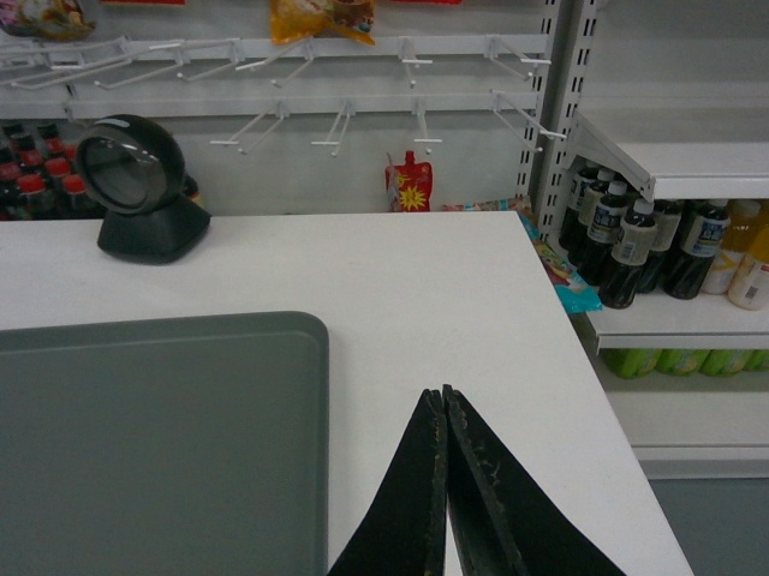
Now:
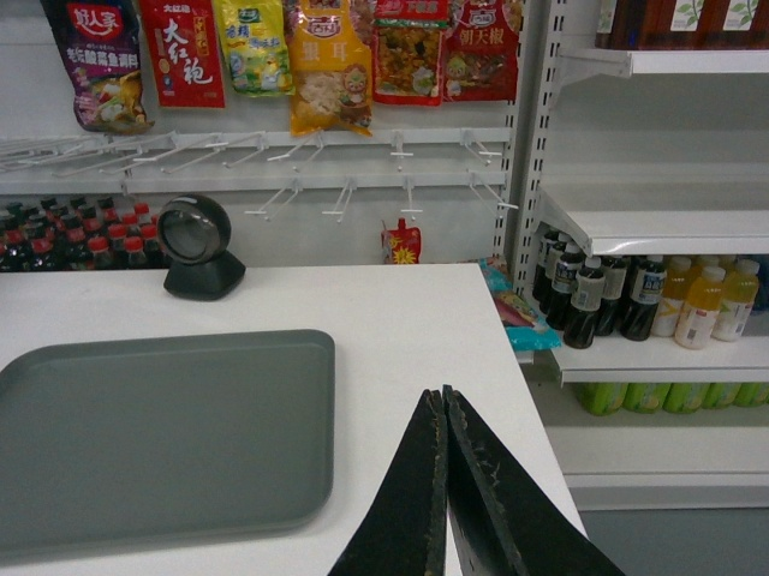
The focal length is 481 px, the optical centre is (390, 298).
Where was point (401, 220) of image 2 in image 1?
[409, 153]
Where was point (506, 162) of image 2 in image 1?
[538, 81]
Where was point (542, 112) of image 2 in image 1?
[588, 14]
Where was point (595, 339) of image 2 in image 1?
[636, 297]
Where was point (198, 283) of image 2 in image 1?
[143, 241]
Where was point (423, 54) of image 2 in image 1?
out of view
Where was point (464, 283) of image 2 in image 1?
[500, 240]
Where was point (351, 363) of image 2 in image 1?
[352, 360]
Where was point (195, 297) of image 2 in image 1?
[140, 259]
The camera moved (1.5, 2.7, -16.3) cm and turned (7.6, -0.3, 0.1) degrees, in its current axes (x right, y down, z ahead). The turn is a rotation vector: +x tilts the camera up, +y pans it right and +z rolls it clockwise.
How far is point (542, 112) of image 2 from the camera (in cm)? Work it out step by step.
Match in image 1: (588, 14)
Lens distortion: small
Corrected for the turn = (588, 14) rotated by (-7.6, 0.3, -0.1) degrees = (578, 93)
Disparity in x = 578 - 542 = 36 px
Pixels from centre = 578 - 390 = 188 px
Depth = (focal length * move right - pixels from centre * move ahead) / disparity = (481 * 1.5 - 188 * (-16.3)) / 36 = (721.5 - (-3064.4)) / 36 = 3785.9 / 36 = 105.2 cm
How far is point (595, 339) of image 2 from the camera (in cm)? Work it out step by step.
Match in image 1: (636, 297)
Lens distortion: small
Corrected for the turn = (636, 297) rotated by (-7.6, 0.3, -0.1) degrees = (641, 361)
Disparity in x = 641 - 595 = 46 px
Pixels from centre = 641 - 390 = 251 px
Depth = (focal length * move right - pixels from centre * move ahead) / disparity = (481 * 1.5 - 251 * (-16.3)) / 46 = (721.5 - (-4091.3)) / 46 = 4812.8 / 46 = 104.6 cm
